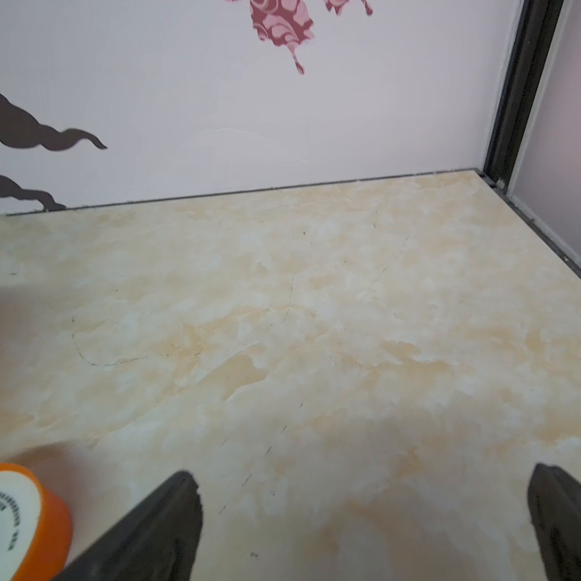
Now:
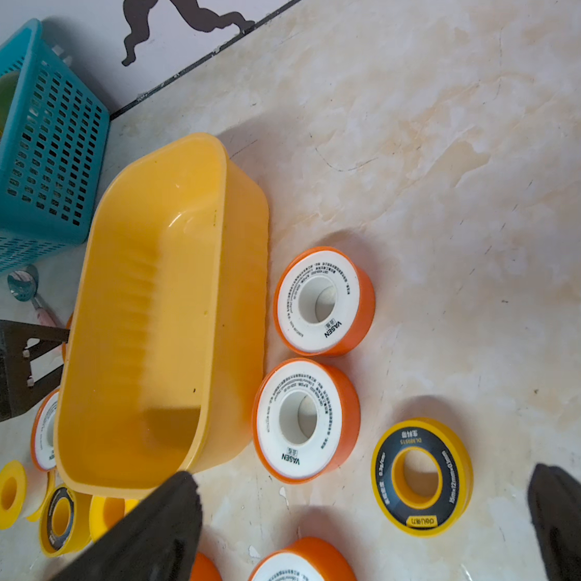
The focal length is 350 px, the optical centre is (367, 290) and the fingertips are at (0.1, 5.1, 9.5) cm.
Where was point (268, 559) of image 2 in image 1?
out of view
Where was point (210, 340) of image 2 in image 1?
out of view
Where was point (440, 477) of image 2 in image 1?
out of view
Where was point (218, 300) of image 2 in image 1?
out of view
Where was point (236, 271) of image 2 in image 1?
out of view
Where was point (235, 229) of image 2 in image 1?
out of view
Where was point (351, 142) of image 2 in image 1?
[122, 335]
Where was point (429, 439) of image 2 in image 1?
out of view
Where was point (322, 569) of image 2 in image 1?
out of view
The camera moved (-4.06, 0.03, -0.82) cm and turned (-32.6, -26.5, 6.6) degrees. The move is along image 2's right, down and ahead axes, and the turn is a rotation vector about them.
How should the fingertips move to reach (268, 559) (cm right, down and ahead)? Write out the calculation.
Same point in image 1: out of view, so can't triangulate
Estimated depth ≈ 21.4 cm
Right of the camera ≈ -6.1 cm
Down from the camera ≈ 15.4 cm
From the fingertips = (right, down, depth) - fingertips = (-6.1, 15.4, 21.4) - (0.1, 5.1, 9.5) = (-6.2, 10.3, 11.9) cm
Between the fingers? no
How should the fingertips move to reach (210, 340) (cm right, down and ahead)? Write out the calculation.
Same point in image 1: out of view, so can't triangulate
Estimated depth ≈ 22.7 cm
Right of the camera ≈ -10.2 cm
Down from the camera ≈ 3.0 cm
From the fingertips = (right, down, depth) - fingertips = (-10.2, 3.0, 22.7) - (0.1, 5.1, 9.5) = (-10.3, -2.1, 13.2) cm
Between the fingers? no
